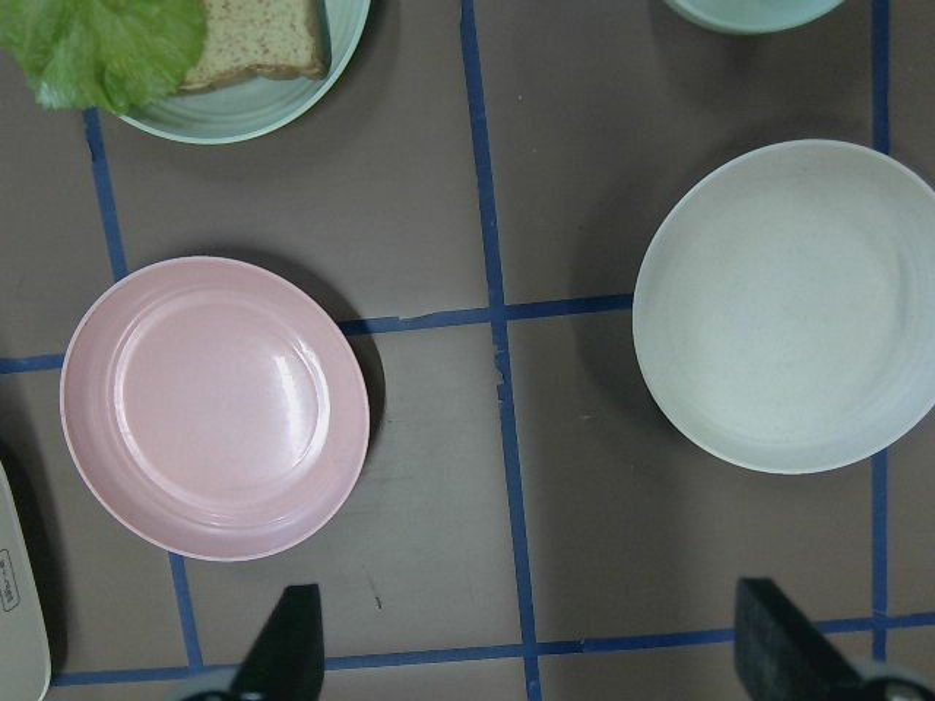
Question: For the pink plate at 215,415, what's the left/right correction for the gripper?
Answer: Left by 18.7 cm.

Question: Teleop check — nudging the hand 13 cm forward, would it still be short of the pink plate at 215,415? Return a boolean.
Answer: True

